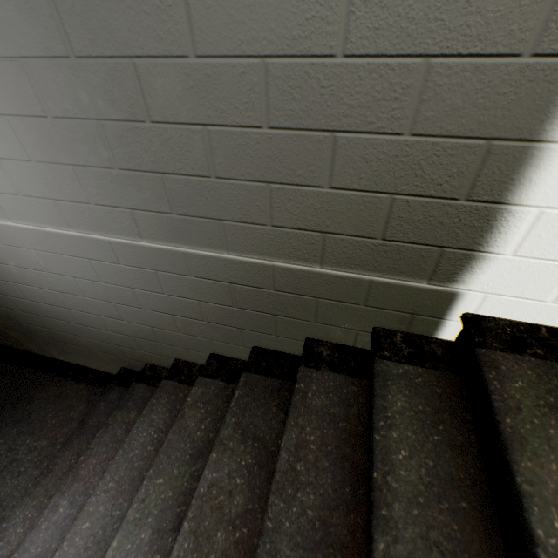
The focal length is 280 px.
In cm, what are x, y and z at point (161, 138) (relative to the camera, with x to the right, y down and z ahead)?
(-40, -47, 94)

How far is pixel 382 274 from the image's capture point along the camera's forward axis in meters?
1.07

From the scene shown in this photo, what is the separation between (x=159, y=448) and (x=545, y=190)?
77.2 inches

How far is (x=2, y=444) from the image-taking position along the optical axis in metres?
2.04

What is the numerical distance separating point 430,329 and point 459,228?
0.48m

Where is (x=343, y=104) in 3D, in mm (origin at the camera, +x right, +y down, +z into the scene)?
(174, -468, 748)

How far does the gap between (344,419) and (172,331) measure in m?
1.14

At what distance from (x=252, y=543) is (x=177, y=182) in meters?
1.32

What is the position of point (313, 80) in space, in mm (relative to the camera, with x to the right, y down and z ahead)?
(90, -520, 731)

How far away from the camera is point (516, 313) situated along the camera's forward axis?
1.03 metres

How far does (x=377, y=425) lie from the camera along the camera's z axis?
0.94 meters

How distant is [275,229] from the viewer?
1060 mm

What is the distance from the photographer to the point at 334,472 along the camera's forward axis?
0.99 meters

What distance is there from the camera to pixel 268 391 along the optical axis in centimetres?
139

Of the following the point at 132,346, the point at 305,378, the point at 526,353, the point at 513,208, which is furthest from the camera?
the point at 132,346

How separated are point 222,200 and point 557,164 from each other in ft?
3.20

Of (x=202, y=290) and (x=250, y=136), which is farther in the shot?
(x=202, y=290)

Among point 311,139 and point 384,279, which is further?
point 384,279

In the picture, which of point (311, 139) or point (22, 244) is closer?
point (311, 139)

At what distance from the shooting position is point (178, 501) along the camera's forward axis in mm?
1209

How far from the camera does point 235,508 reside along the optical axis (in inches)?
41.4

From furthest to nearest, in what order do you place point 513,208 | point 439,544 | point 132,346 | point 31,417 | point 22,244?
point 31,417 → point 132,346 → point 22,244 → point 513,208 → point 439,544

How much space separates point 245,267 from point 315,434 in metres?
0.73
